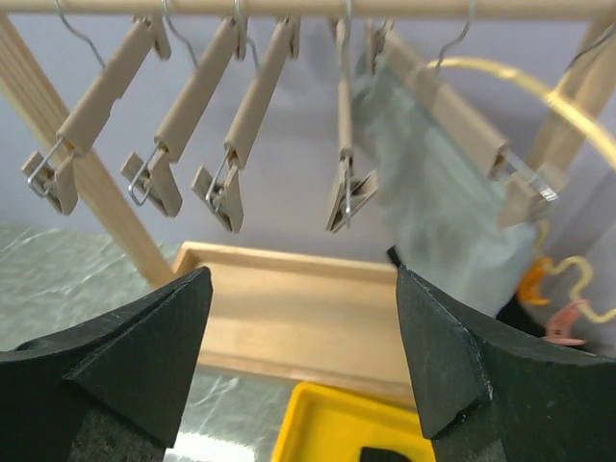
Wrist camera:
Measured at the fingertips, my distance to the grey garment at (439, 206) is 25 centimeters.
